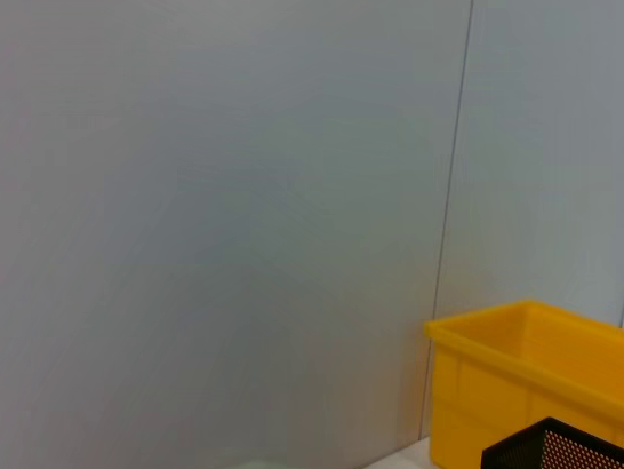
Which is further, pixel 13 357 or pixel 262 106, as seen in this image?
pixel 262 106

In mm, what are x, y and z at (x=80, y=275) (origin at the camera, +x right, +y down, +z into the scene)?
(-118, 21, 358)

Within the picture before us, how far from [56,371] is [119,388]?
0.131ft

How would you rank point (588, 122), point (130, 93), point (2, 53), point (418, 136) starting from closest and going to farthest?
point (2, 53) → point (130, 93) → point (418, 136) → point (588, 122)

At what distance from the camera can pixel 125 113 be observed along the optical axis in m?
0.354

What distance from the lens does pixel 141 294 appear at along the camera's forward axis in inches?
15.13

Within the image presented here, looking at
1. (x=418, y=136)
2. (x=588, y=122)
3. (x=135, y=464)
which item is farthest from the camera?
(x=588, y=122)

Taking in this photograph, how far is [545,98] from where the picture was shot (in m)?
0.629

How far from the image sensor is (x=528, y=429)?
405 mm

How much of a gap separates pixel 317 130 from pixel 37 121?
17.6 centimetres

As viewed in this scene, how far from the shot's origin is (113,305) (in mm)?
374

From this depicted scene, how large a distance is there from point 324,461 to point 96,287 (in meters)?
0.245

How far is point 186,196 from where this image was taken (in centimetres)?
38.9

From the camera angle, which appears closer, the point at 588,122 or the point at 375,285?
the point at 375,285

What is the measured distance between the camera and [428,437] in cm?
61.2

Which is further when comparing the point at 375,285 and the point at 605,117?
the point at 605,117

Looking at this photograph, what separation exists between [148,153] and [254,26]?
0.313 ft

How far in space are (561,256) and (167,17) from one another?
1.673 ft

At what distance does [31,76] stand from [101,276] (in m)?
0.105

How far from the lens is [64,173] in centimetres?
34.1

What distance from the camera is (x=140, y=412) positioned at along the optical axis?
402mm

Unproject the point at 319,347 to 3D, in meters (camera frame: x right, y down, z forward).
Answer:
(0.005, 0.080, 0.491)

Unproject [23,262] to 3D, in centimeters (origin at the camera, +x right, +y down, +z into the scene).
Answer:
(-13.8, 1.4, 33.7)
